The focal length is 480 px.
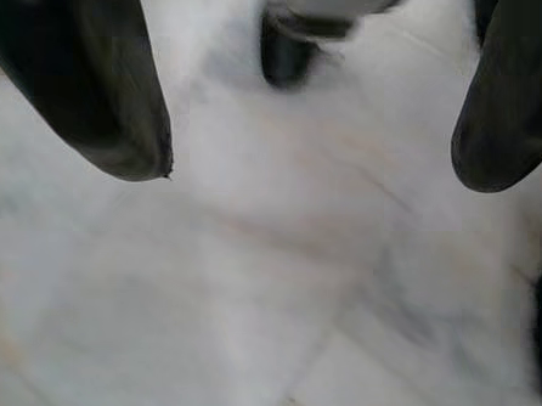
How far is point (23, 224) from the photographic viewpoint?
0.618m

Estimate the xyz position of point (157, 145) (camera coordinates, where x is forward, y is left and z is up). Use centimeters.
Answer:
(9.7, 2.2, 1.1)

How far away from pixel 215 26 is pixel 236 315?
0.359 metres

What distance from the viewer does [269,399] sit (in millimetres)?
622

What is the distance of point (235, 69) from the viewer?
595 mm

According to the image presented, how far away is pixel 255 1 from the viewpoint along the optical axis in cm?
59.6

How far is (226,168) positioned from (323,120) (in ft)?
0.441

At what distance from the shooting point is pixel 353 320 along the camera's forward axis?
61.8 centimetres

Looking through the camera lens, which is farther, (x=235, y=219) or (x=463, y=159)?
(x=235, y=219)

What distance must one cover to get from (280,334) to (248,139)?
0.828ft

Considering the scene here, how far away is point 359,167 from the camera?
0.611 metres

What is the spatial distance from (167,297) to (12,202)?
0.717ft

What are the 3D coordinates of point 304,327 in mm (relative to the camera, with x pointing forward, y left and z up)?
(618, -43, -161)

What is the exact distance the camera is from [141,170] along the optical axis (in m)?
0.098

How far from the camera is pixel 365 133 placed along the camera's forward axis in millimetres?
603

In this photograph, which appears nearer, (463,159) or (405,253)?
(463,159)

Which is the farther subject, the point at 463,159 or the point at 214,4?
the point at 214,4

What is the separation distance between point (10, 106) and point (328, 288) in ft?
1.462

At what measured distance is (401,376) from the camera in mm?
621

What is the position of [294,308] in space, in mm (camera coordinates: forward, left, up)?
(620, -31, -136)

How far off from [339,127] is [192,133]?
0.181m
